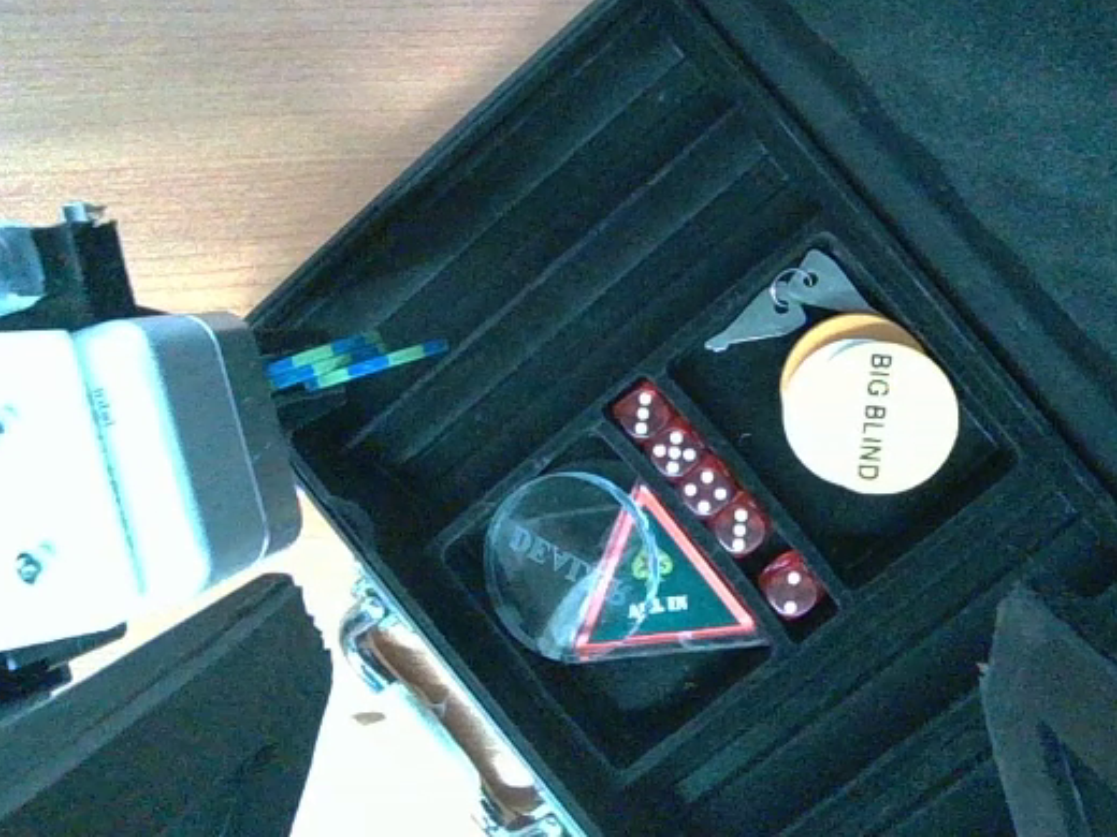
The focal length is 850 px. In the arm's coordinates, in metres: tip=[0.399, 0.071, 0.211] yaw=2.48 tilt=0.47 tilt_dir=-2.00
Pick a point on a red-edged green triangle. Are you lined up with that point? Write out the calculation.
Red-edged green triangle: at (694, 610)
Going straight down, the gripper lands at: (717, 427)
Error right in the picture ≈ -0.007 m
Error up in the picture ≈ -0.063 m
Picture right, in the arm's axes = (cos(yaw), sin(yaw)) = (cos(2.48), sin(2.48)) = (-0.789, 0.614)
Picture up, in the arm's axes = (-sin(yaw), cos(yaw)) = (-0.614, -0.789)
Move = error right × picture right + error up × picture up = -0.007 × (-0.789, 0.614) + (-0.063) × (-0.614, -0.789) = (0.044, 0.045) m
Goal = tip + move = (0.399, 0.071) + (0.044, 0.045) = (0.443, 0.116) m
Distance to move = √(0.044² + 0.045²) = 0.063 m
Lined up (within 0.02 m)? 0.063 ≥ 0.02, so no
